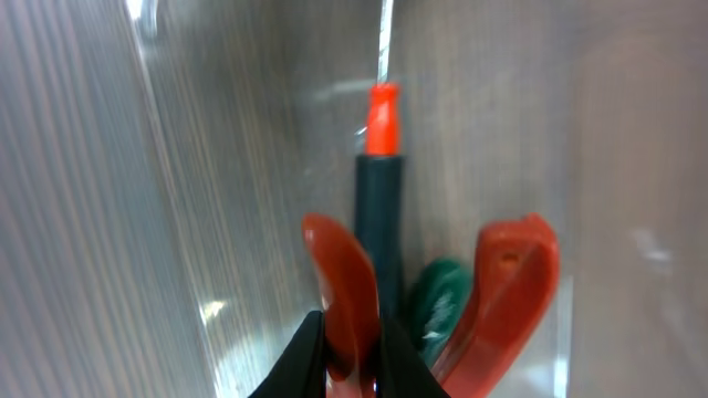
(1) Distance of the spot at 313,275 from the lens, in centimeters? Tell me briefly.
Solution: Relative to the camera, the spot at 313,275 sits at a depth of 15.2 cm.
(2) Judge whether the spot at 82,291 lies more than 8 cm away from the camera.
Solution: yes
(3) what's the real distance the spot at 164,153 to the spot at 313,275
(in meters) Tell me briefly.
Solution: The spot at 164,153 and the spot at 313,275 are 0.077 m apart.
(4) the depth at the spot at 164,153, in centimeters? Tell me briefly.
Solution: The camera sees the spot at 164,153 at a depth of 13.9 cm.
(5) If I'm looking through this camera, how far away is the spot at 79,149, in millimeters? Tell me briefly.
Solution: The depth of the spot at 79,149 is 138 mm.
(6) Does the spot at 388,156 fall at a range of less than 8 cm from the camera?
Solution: no
